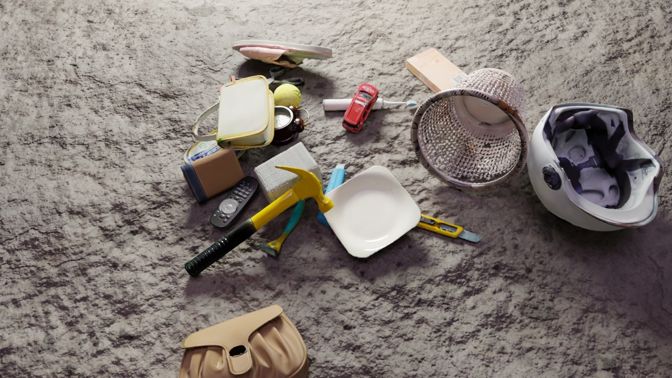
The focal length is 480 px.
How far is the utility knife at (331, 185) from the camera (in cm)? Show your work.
Edge pixels: (340, 163), (322, 223)
Actual size across the line of sight: about 13.1 cm
Apparent size = sqrt((340 - 322)^2 + (223 - 163)^2) = 63 px
Distance = focal length * actual size / apparent size = 480 * 13.1 / 63 = 99.8 cm
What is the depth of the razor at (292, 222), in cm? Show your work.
Edge pixels: (304, 201), (261, 250)
Actual size across the line of sight: about 12.9 cm
Apparent size = sqrt((304 - 261)^2 + (250 - 201)^2) = 65 px
Distance = focal length * actual size / apparent size = 480 * 12.9 / 65 = 95.3 cm
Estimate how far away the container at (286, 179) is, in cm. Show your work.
Edge pixels: (260, 185), (315, 160)
Actual size across the line of sight: about 12.4 cm
Apparent size = sqrt((315 - 260)^2 + (185 - 160)^2) = 60 px
Distance = focal length * actual size / apparent size = 480 * 12.4 / 60 = 99.2 cm
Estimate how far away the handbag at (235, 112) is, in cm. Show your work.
Edge pixels: (192, 127), (273, 127)
Actual size across the line of sight: about 17.9 cm
Apparent size = 273 - 192 = 81 px
Distance = focal length * actual size / apparent size = 480 * 17.9 / 81 = 106.1 cm
